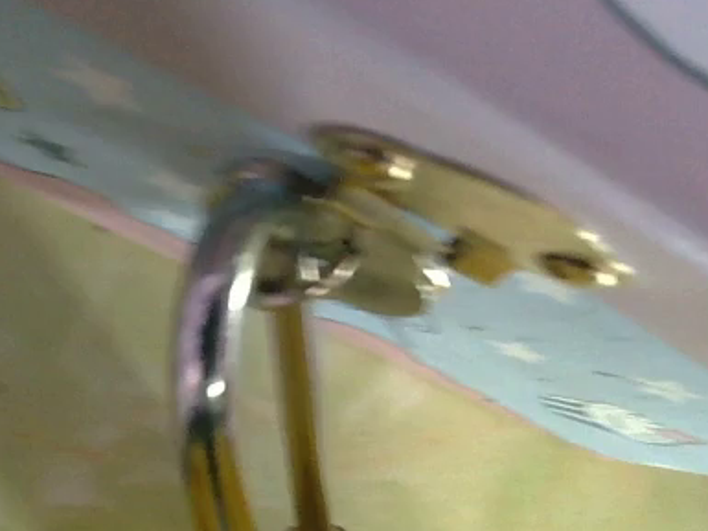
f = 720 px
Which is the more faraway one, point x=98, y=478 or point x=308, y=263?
Point x=98, y=478
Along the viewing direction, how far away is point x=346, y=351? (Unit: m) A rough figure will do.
0.11 m
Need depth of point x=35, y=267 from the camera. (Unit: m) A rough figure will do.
0.09 m
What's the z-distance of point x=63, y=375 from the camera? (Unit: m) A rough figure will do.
0.09 m
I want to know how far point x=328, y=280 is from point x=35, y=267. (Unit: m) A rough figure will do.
0.05 m
